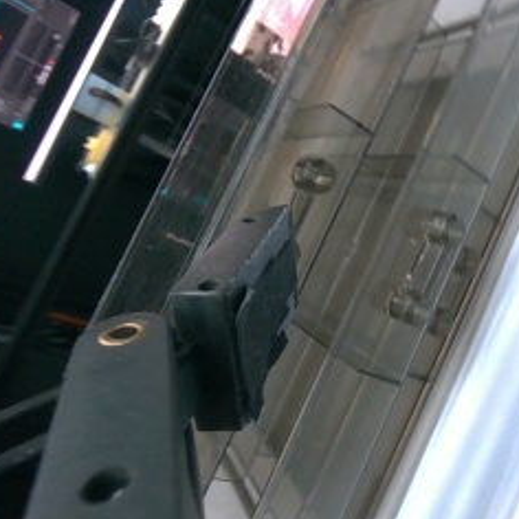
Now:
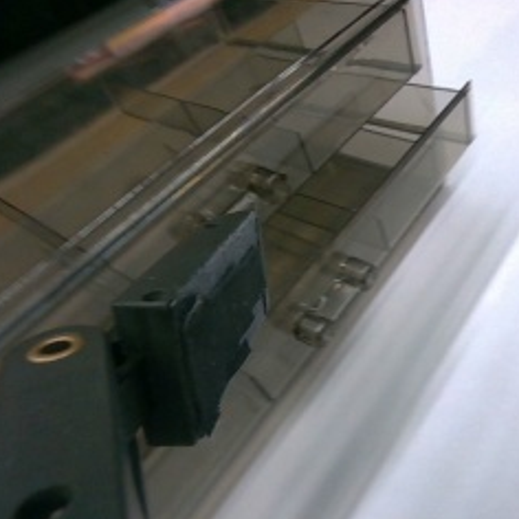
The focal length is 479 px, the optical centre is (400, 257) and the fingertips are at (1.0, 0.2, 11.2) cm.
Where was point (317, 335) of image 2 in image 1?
[407, 313]
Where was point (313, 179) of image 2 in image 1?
[377, 136]
